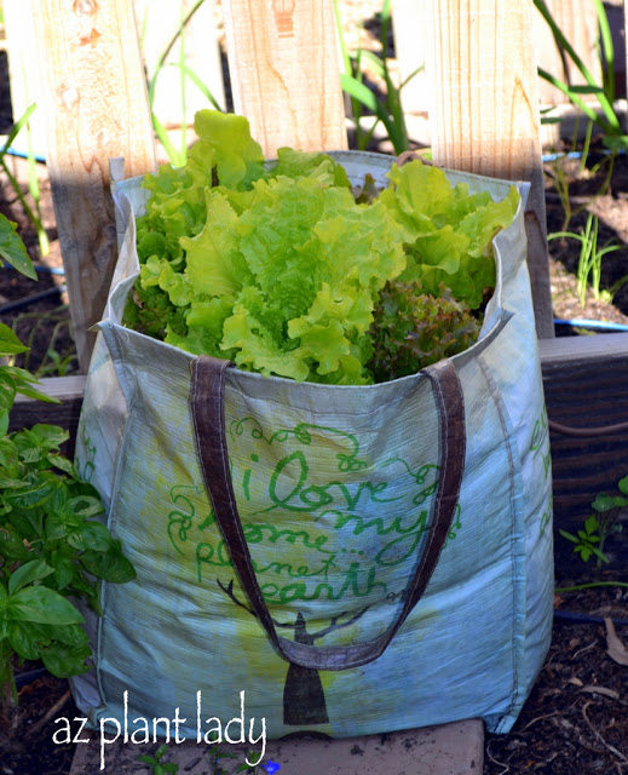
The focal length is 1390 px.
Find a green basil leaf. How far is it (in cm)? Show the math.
Position in the image: (42, 607)
Endpoints: (9, 601), (81, 615)
Span in the image = √((81 - 9)² + (615 - 601)²) = 73 px
Real span ≈ 6.0 cm
Distance = focal length · real span / span in the image = 1390 · 6.0 / 73 = 114.2 cm
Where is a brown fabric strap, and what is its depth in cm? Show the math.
Position in the image: (232, 523)
Endpoints: (196, 446), (436, 562)
Span in the image = √((436 - 196)² + (562 - 446)²) = 267 px
Real span ≈ 21.6 cm
Distance = focal length · real span / span in the image = 1390 · 21.6 / 267 = 112.4 cm
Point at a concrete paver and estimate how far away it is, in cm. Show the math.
Position in the image: (310, 756)
Endpoints: (74, 759), (480, 752)
Span in the image = √((480 - 74)² + (759 - 752)²) = 406 px
Real span ≈ 37.8 cm
Distance = focal length · real span / span in the image = 1390 · 37.8 / 406 = 129.4 cm
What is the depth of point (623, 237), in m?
1.843
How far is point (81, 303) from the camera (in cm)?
148.1
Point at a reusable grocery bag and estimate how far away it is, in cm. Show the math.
Position in the image: (320, 526)
Endpoints: (126, 545), (547, 501)
Span in the image = √((547 - 126)² + (545 - 501)²) = 423 px
Real span ≈ 36.9 cm
Distance = focal length · real span / span in the image = 1390 · 36.9 / 423 = 121.3 cm
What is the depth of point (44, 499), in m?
1.158
